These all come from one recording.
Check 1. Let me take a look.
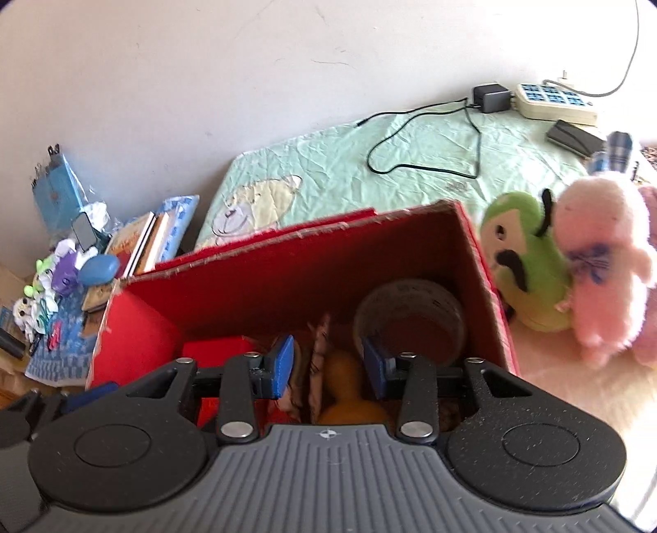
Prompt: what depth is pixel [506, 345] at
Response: about 4.5 inches

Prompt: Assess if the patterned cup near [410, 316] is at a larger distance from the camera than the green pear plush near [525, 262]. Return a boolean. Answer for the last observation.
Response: true

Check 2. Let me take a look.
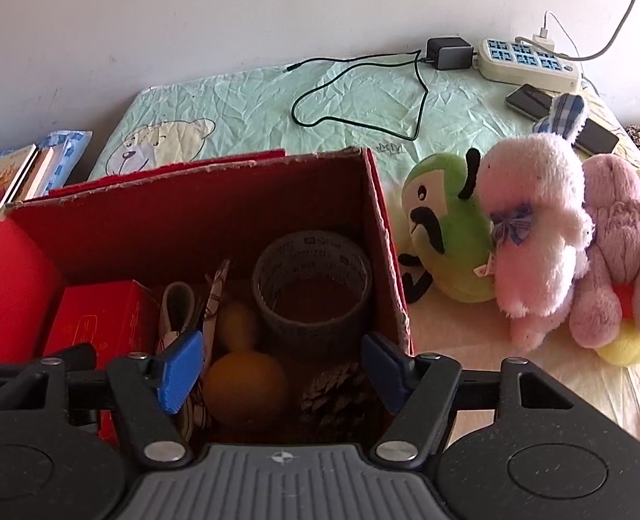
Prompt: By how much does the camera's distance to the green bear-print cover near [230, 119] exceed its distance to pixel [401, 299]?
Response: about 12.7 inches

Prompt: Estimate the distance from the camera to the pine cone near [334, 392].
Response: about 9.0 inches

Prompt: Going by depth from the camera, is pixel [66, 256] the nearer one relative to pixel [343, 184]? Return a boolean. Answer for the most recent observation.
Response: false

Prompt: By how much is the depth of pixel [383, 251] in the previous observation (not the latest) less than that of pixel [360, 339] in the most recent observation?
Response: 2.4 inches

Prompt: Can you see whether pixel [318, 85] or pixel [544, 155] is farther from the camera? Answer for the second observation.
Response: pixel [318, 85]

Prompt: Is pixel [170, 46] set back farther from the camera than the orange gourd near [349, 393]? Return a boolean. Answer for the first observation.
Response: true

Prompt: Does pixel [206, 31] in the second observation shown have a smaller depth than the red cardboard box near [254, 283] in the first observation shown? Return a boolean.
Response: false

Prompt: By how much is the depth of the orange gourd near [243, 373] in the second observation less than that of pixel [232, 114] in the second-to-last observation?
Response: 11.2 inches

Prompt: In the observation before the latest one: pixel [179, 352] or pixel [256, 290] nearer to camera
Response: pixel [256, 290]

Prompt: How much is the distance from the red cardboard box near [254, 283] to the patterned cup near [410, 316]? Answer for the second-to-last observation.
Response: about 5.4 inches

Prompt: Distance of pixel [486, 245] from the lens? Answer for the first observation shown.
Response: about 9.3 inches

